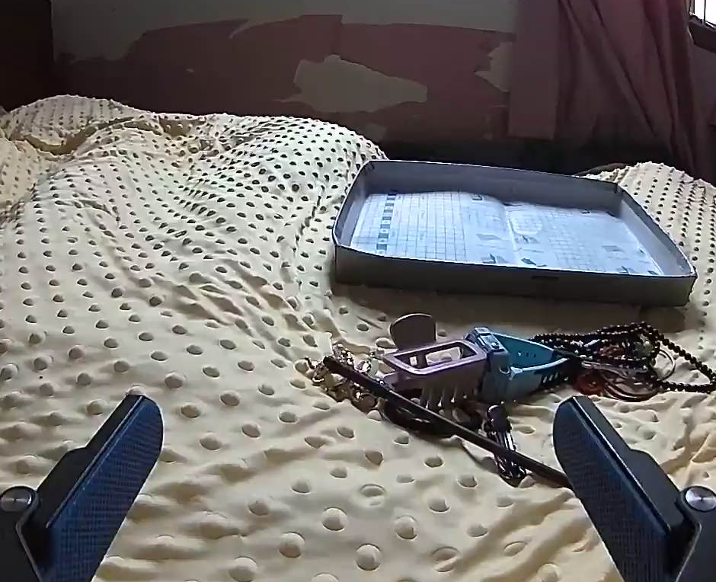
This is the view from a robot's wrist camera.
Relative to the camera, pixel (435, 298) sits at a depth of 391 millimeters.
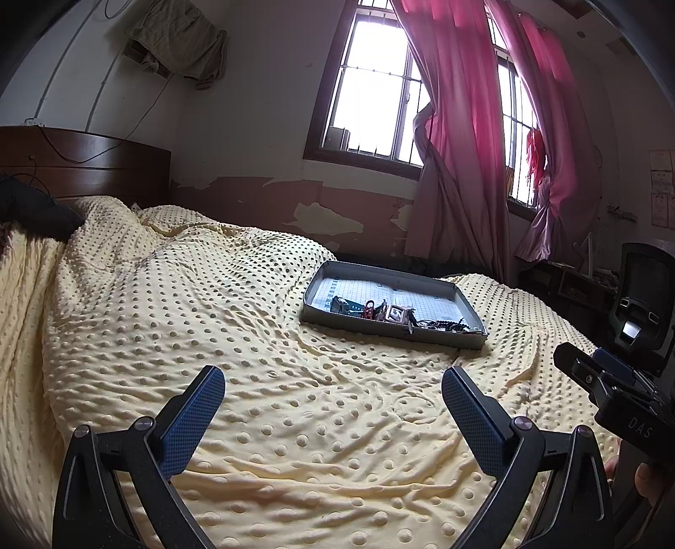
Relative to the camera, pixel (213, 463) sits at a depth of 136 millimeters.
